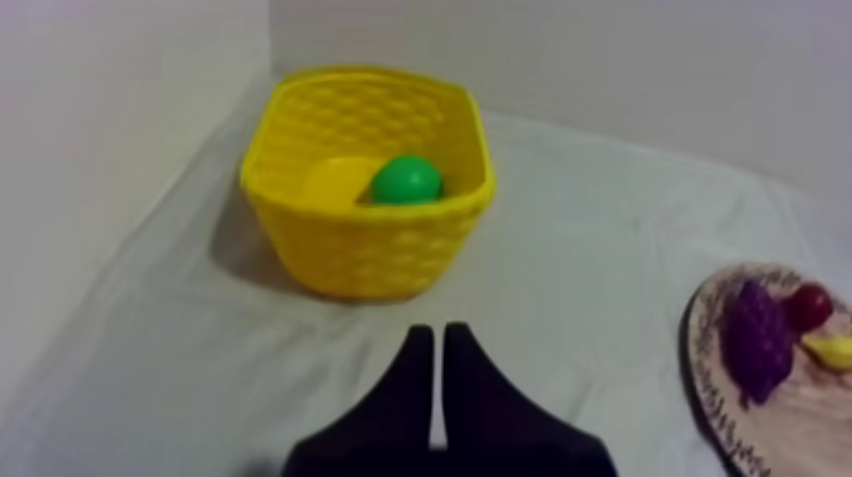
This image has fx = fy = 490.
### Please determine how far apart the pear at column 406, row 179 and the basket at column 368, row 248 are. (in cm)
~12.1 cm

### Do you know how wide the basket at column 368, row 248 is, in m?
~0.181 m

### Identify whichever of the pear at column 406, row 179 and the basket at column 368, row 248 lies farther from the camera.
the pear

